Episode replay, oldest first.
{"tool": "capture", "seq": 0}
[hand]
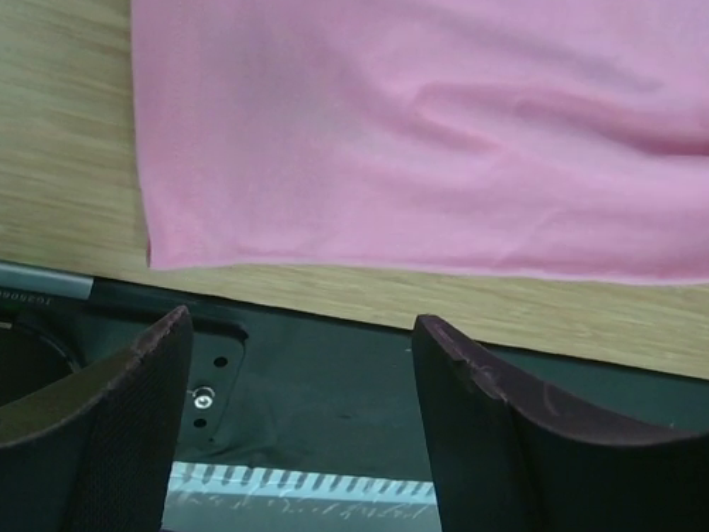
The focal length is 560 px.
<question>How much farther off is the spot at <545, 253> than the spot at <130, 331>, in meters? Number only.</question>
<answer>0.041</answer>
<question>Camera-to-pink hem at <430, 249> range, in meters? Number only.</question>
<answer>0.258</answer>
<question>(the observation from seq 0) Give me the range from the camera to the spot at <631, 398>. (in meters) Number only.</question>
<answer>0.355</answer>
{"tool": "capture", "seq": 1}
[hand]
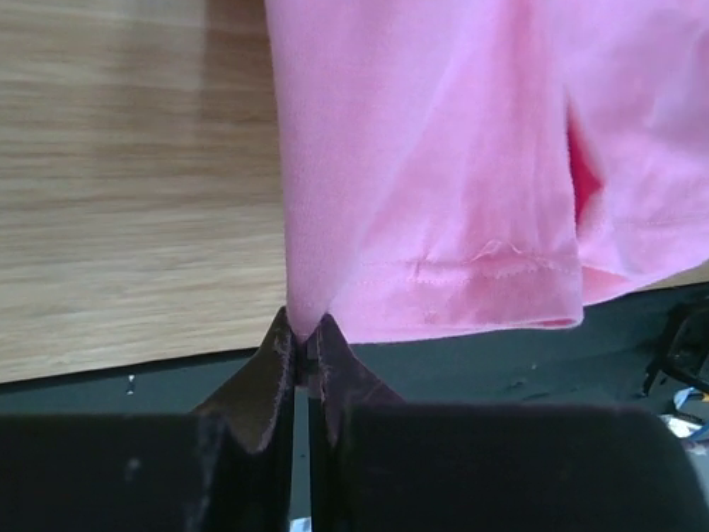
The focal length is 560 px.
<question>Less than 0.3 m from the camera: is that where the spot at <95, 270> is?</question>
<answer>yes</answer>
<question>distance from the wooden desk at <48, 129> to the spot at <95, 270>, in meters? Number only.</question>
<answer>0.048</answer>
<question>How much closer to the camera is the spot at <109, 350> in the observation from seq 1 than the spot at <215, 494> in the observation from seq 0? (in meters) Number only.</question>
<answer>0.119</answer>
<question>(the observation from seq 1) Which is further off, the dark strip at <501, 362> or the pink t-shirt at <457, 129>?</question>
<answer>dark strip</answer>
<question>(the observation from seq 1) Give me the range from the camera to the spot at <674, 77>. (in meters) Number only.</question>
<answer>0.237</answer>
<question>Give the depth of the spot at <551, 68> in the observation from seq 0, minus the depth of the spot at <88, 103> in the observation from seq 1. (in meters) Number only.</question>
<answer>0.071</answer>
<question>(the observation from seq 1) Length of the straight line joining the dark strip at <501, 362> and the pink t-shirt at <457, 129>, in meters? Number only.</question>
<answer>0.147</answer>
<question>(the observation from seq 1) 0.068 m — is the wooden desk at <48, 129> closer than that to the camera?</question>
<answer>no</answer>
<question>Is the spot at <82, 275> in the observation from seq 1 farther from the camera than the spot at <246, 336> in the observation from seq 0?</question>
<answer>no</answer>
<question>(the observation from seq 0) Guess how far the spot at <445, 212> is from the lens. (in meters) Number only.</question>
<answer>0.249</answer>
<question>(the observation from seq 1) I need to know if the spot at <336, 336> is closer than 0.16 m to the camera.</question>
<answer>yes</answer>
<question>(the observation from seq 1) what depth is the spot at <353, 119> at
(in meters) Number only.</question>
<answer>0.184</answer>
